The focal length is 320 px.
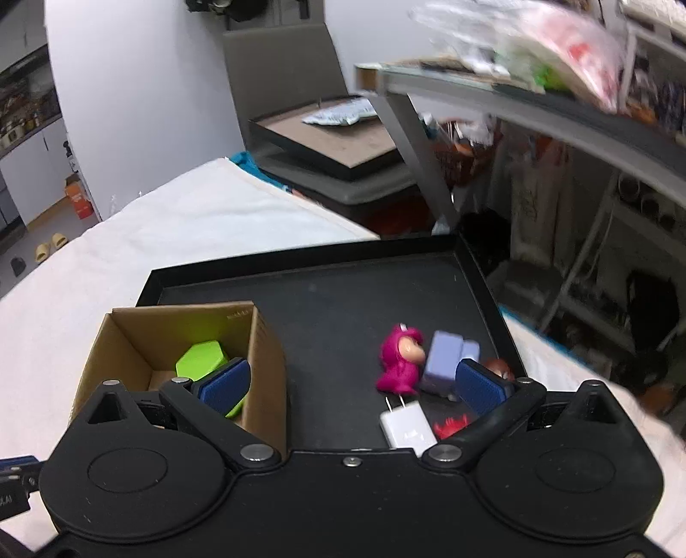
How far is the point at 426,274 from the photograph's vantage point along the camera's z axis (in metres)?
0.38

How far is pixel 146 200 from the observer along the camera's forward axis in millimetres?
602

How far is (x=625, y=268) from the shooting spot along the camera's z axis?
0.55 meters

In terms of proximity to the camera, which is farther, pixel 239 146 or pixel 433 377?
pixel 239 146

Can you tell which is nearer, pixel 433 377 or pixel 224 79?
pixel 433 377

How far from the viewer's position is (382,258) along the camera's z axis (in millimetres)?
400

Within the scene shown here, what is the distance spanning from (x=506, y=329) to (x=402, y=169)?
48.6 cm

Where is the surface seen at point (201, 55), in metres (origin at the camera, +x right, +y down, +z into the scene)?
(-0.757, -1.143, 1.167)

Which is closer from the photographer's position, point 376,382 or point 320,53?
point 376,382

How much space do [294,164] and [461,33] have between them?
494 mm

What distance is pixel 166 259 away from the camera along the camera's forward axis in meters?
0.45

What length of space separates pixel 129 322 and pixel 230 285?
16.0 centimetres

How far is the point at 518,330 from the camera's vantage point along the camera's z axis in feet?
1.03

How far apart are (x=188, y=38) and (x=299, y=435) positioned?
5.679ft

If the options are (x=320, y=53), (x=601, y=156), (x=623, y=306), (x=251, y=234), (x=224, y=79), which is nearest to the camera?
(x=601, y=156)

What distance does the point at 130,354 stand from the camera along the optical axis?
0.837 ft

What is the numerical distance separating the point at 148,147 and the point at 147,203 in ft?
3.24

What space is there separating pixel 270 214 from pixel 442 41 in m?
0.41

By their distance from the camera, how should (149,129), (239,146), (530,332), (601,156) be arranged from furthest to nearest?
1. (239,146)
2. (149,129)
3. (530,332)
4. (601,156)

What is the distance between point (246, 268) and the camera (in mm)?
387

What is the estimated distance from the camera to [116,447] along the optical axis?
47 mm

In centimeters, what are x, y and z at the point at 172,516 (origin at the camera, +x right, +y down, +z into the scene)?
(-2.9, 3.7, 3.5)

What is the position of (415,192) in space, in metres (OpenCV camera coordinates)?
(0.139, -0.202, 0.678)
